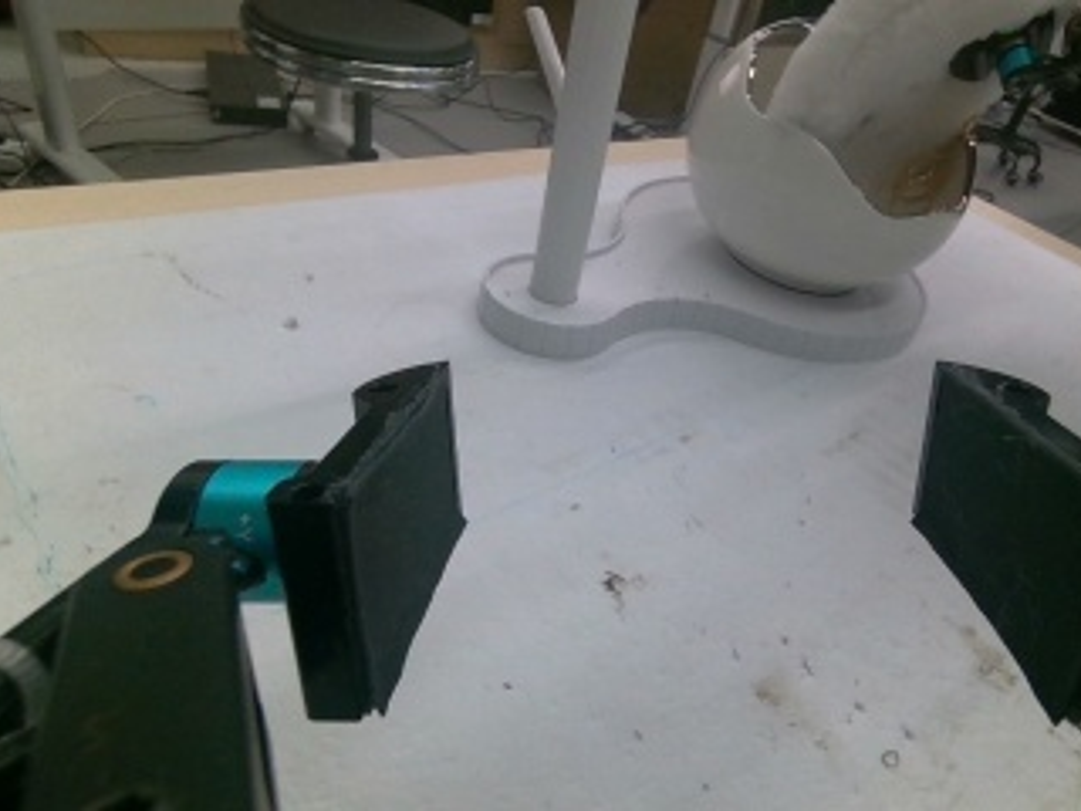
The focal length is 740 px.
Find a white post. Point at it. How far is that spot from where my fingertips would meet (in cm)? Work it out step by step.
Where the fingertips would meet: pixel (687, 454), depth ≈ 11.4 cm
White post: pixel (582, 170), depth ≈ 26.7 cm
Forward = object depth - fingertip depth = 26.7 - 11.4 = 15.3 cm
Right of the fingertips ≈ -2.5 cm
Down from the fingertips ≈ -9.3 cm
Distance = √(forward² + right² + down²) = √(15.3² + (-2.5)² + (-9.3)²) = 18.1 cm
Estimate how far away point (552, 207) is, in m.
0.276
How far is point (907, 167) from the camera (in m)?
0.338
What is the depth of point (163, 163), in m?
1.590
